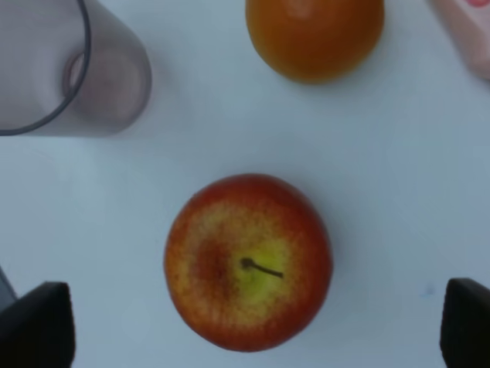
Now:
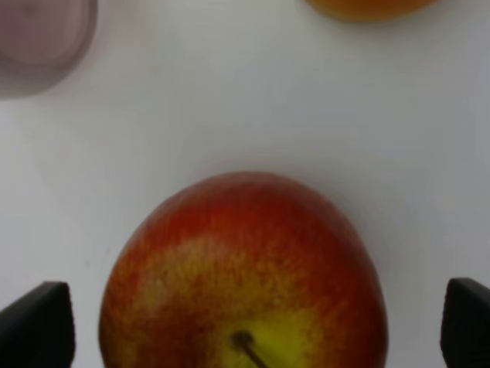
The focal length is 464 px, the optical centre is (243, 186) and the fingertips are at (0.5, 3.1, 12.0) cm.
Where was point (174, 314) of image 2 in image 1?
[209, 244]
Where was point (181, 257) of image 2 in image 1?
[211, 212]
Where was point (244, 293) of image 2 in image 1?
[247, 231]
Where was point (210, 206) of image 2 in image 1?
[225, 186]
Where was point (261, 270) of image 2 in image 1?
[255, 217]
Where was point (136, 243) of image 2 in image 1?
[185, 209]
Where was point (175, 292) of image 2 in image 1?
[209, 231]
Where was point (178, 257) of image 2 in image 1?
[209, 211]
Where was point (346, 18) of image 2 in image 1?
[302, 80]
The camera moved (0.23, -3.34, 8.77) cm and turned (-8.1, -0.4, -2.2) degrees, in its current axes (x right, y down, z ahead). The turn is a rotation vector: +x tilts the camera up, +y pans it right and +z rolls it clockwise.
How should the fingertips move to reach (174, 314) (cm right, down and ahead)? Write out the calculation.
Match in image 1: (209, 244)
Lens distortion: small
Without the rotation = (209, 244) rotated by (8.1, 0.4, 2.2) degrees = (212, 177)
Disparity in y = 177 - 314 = -137 px
Pixels from centre = 177 - 186 = -9 px
Depth = (focal length * move down - pixels from centre * move ahead) / disparity = (464 * (-3.34) - (-9) * 8.77) / (-137) = (-1549.76 - (-78.93)) / (-137) = -1470.83 / (-137) = 10.7 cm
Right of the camera = (x - centre x) * depth / focal length = (174 - 243) * 10.7 / 464 = -1.6 cm
Down from the camera = (y - centre y) * depth / focal length = (314 - 186) * 10.7 / 464 = 3.0 cm
From the fingertips = (right, down, depth) - fingertips = (-1.6, 3.0, 10.7) - (0.5, 3.1, 12.0) = (-2.1, -0.1, -1.3) cm
Between the fingers? maybe
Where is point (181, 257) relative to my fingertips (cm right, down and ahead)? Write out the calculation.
Match in image 1: (211, 212)
Lens distortion: small
Without the rotation = (211, 212) rotated by (8.1, 0.4, 2.2) degrees = (214, 145)
Disparity in y = 145 - 257 = -112 px
Pixels from centre = 145 - 186 = -41 px
Depth = (focal length * move down - pixels from centre * move ahead) / disparity = (464 * (-3.34) - (-41) * 8.77) / (-112) = (-1549.76 - (-359.57)) / (-112) = -1190.19 / (-112) = 10.6 cm
Right of the camera = (x - centre x) * depth / focal length = (181 - 243) * 10.6 / 464 = -1.4 cm
Down from the camera = (y - centre y) * depth / focal length = (257 - 186) * 10.6 / 464 = 1.6 cm
From the fingertips = (right, down, depth) - fingertips = (-1.4, 1.6, 10.6) - (0.5, 3.1, 12.0) = (-1.9, -1.5, -1.4) cm
Between the fingers? no
